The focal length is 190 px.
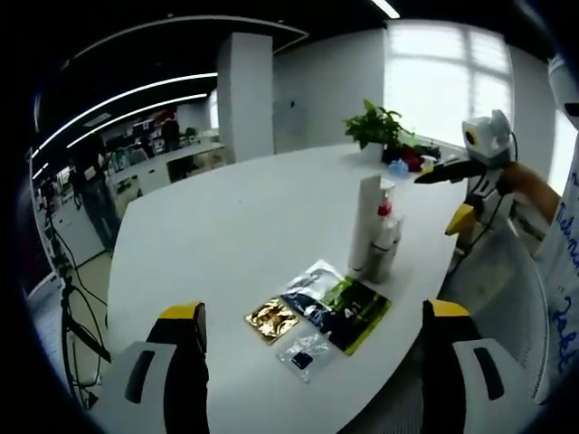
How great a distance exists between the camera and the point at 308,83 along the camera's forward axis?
236.2cm

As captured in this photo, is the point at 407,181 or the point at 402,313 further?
the point at 407,181

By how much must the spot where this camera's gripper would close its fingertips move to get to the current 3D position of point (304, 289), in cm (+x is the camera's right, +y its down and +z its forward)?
(-0.3, 6.2, 18.4)

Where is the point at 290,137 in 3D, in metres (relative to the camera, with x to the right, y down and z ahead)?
(-0.288, -1.440, 3.027)

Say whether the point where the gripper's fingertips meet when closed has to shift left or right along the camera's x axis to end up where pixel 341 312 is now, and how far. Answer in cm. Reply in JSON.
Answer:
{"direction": "right", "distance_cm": 5.4}

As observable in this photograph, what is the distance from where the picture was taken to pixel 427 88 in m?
1.44

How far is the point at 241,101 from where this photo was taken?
2.11 m

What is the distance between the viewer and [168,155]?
2.13 metres

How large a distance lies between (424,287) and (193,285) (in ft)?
1.43

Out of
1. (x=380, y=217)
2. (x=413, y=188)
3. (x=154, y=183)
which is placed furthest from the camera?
(x=154, y=183)

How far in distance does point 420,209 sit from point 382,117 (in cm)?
67.9

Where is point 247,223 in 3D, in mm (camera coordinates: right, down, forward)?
(-159, 3, 490)

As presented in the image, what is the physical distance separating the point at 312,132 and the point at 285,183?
7.682ft

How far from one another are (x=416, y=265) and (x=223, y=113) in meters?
2.90

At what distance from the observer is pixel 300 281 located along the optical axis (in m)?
0.33

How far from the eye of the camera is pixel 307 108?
2.58 m

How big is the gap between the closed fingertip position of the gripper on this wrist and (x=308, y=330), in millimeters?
159

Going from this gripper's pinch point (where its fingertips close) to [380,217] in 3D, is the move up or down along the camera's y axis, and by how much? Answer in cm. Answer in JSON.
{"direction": "up", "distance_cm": 5.9}

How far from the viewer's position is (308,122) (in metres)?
2.69

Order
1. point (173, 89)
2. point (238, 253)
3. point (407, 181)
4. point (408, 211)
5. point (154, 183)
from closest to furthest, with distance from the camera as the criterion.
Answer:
point (238, 253)
point (408, 211)
point (407, 181)
point (154, 183)
point (173, 89)

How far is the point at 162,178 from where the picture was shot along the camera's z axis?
1.68m

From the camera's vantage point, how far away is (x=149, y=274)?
310 mm

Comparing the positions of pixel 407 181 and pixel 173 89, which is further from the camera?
pixel 173 89

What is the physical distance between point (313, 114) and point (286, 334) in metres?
2.94

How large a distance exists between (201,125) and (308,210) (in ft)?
16.63

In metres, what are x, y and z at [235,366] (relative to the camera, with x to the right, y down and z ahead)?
(-0.096, 0.191, 0.188)

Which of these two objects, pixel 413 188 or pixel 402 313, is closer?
pixel 402 313
